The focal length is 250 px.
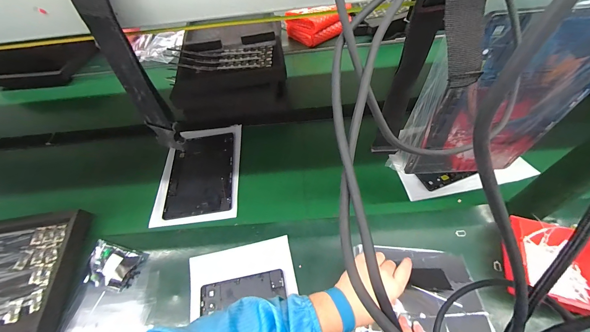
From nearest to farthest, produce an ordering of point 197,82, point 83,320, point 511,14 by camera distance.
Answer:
point 511,14 → point 83,320 → point 197,82

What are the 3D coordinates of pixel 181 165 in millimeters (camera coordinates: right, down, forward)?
(-290, -2, 650)

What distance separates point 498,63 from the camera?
246 millimetres

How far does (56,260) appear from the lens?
50.1cm

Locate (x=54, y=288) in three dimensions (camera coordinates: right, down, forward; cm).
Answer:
(-45.2, 22.9, 47.8)

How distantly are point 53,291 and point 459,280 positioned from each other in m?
0.73

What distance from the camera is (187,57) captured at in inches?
28.48

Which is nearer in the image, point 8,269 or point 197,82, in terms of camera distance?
point 8,269

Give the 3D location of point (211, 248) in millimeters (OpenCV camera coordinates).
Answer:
(-167, 165, 510)

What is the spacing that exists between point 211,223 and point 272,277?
0.17 meters

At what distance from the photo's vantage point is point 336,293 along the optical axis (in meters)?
0.38

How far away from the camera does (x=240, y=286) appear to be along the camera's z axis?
47.0cm

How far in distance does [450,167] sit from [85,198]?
86.6cm

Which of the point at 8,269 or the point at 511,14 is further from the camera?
the point at 8,269

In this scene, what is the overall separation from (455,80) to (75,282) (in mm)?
687

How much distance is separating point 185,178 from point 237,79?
31.0cm

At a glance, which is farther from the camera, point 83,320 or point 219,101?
point 219,101

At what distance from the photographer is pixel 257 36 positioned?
2.564 ft

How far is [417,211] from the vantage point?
0.53m

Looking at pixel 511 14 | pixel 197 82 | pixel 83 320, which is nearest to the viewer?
pixel 511 14

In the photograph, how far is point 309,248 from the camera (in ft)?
1.64

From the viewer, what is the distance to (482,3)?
0.578 ft

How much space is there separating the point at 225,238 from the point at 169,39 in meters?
0.88
